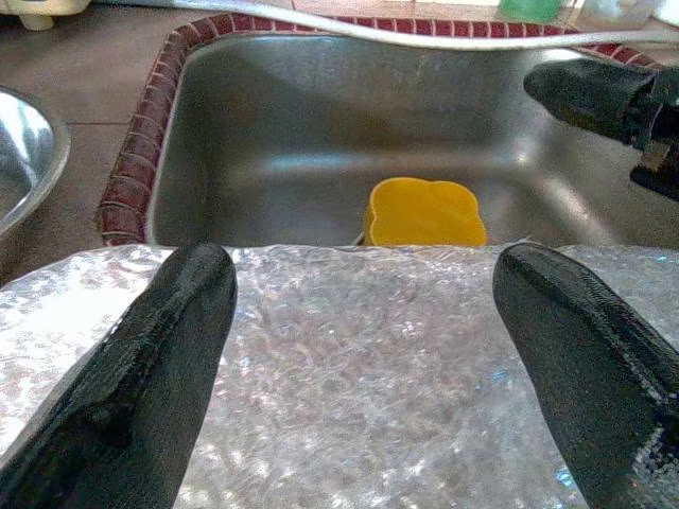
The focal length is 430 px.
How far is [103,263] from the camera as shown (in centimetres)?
12.5

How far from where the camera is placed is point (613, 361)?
64 millimetres

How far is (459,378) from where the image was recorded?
116mm

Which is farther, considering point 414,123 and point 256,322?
point 414,123

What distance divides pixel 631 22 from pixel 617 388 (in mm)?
559

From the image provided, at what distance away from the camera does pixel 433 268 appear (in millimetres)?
139

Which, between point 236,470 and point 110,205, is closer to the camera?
point 236,470

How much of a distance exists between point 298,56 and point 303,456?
0.39 metres

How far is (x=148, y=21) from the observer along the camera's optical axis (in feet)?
1.16

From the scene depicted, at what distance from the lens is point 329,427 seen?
10.6 cm

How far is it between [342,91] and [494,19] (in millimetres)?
184

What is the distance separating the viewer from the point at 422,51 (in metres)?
0.42

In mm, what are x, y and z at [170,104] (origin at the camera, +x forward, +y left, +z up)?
(281, 114, 99)

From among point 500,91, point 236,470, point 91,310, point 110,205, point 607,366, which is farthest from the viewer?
point 500,91

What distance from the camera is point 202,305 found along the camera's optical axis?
79 mm

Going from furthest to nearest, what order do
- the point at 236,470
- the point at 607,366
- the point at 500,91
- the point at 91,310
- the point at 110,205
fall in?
the point at 500,91 → the point at 110,205 → the point at 91,310 → the point at 236,470 → the point at 607,366

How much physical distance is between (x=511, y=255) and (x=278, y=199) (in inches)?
14.40

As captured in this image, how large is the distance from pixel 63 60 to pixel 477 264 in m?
0.31

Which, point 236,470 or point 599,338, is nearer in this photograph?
point 599,338

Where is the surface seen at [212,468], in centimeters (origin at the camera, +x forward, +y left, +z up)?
(9.7, 3.0, -4.8)

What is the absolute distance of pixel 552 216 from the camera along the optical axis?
475mm

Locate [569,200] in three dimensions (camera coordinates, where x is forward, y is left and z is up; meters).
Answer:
(0.476, -0.250, 0.061)

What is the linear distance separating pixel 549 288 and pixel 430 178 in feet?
1.41
